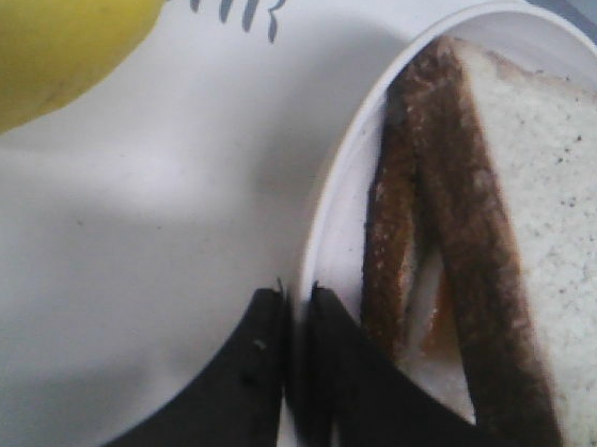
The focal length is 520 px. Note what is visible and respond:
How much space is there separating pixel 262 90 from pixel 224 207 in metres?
0.05

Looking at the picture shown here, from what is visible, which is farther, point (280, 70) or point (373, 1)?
point (373, 1)

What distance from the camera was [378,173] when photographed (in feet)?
0.50

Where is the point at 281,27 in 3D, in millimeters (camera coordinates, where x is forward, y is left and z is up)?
(207, 7, 78)

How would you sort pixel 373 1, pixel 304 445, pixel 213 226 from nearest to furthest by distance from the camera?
pixel 304 445 → pixel 213 226 → pixel 373 1

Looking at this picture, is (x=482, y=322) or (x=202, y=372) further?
(x=482, y=322)

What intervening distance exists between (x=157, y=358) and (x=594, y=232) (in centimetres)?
13.3

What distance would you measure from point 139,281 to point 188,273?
0.055 ft

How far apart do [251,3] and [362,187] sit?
9.4 cm

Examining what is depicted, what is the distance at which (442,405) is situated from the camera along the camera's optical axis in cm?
7.5

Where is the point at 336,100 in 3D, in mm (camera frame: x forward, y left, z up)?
(224, -17, 53)

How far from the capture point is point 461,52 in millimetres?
141

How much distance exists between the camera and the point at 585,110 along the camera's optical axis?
168 millimetres

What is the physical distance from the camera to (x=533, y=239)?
0.447 feet

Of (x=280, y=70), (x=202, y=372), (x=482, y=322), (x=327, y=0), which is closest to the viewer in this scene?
(x=202, y=372)

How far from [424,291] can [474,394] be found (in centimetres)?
2.9

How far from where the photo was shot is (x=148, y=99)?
0.538ft

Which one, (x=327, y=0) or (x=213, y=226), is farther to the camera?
(x=327, y=0)

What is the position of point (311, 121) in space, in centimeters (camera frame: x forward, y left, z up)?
(21.2, -0.5, 4.2)

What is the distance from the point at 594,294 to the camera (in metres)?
0.15

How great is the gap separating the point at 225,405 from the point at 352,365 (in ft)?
0.07

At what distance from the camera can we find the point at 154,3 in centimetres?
11.3

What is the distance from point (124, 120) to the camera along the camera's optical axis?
6.20 inches
